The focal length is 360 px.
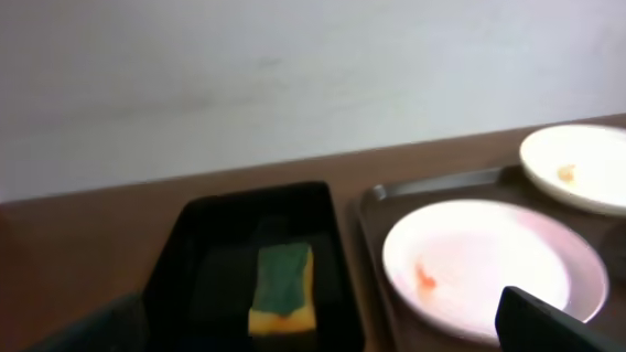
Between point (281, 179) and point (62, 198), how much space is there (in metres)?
0.388

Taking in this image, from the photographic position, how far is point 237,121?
600mm

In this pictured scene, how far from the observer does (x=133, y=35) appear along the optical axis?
53.8 centimetres

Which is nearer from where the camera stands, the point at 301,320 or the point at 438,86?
the point at 301,320

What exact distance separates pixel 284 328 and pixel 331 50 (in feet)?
1.372

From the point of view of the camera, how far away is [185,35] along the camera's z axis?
0.542m

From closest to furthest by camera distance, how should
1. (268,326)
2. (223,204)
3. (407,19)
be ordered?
(268,326), (223,204), (407,19)

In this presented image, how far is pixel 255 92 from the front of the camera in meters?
0.580

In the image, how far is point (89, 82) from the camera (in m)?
0.564

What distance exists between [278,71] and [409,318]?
16.31 inches

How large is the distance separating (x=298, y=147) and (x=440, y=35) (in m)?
0.290

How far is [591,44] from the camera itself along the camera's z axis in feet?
1.884

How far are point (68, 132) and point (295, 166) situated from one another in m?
0.375

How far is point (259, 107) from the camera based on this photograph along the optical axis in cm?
59.2

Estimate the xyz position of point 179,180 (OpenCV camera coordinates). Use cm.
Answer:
(-22.9, 0.8, 62.1)

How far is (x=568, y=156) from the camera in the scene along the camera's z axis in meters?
0.476

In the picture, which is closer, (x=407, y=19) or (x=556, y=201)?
(x=556, y=201)

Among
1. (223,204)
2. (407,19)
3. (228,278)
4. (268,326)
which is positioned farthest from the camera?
(407,19)

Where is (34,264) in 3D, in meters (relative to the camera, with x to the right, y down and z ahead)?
(-0.352, 0.112, 0.458)

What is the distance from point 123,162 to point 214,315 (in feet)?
1.293

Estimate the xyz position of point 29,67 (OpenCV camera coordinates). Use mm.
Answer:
(-429, -163, 553)

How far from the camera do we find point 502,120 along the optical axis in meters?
0.624

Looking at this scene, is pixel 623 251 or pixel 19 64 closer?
pixel 623 251
